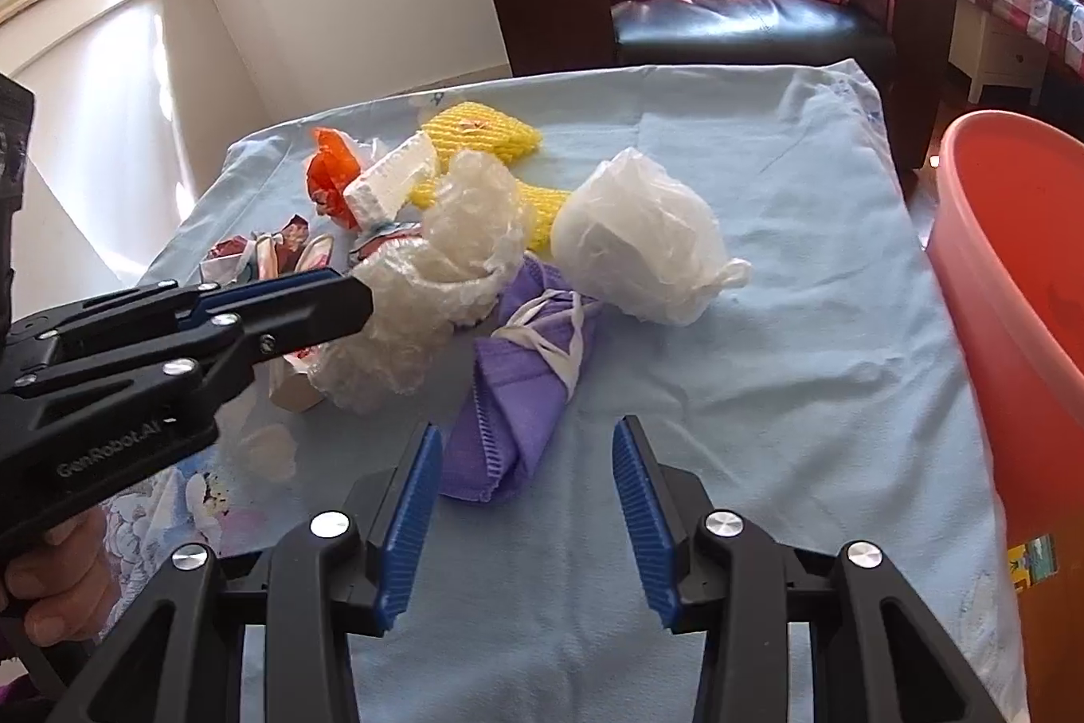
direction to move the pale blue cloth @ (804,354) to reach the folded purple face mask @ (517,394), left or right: left
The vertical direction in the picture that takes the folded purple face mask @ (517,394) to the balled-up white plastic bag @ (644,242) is up.
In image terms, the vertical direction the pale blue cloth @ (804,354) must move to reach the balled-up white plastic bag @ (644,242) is up.
